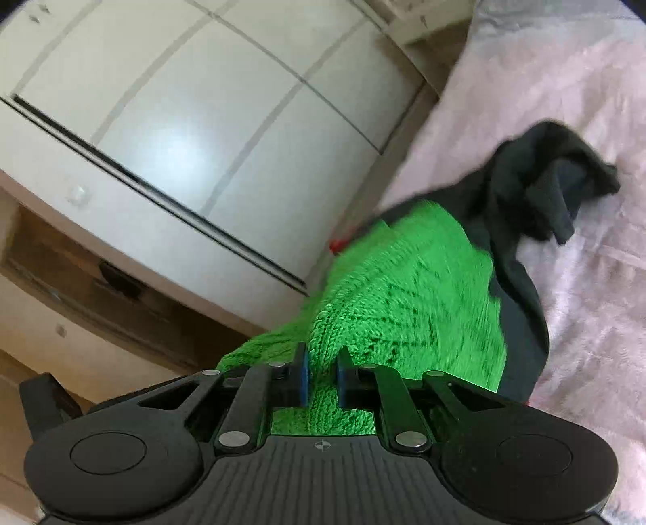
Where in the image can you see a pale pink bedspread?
[565, 89]

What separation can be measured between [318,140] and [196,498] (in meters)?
1.597

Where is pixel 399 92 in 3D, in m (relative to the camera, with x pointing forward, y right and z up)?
(1.625, 0.491, 1.191)

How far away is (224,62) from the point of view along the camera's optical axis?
112.6 cm

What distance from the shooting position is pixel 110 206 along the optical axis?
1.022 meters

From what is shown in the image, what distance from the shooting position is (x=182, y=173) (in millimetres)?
1175

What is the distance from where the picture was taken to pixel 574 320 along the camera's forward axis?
0.803 ft

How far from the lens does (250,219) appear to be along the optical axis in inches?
53.77

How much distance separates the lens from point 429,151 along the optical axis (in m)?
0.589

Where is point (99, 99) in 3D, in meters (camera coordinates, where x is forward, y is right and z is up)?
(0.872, -0.973, 0.786)

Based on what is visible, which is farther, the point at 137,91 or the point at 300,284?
the point at 300,284

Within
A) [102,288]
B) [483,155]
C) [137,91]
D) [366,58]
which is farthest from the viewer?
[102,288]

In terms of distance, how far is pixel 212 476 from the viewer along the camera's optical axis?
45mm

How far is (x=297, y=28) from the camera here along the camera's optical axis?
1.237m

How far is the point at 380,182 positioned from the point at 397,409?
1.706 m

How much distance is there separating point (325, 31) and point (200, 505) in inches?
76.39

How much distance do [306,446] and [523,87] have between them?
2.355ft

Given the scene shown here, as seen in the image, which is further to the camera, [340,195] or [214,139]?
[340,195]
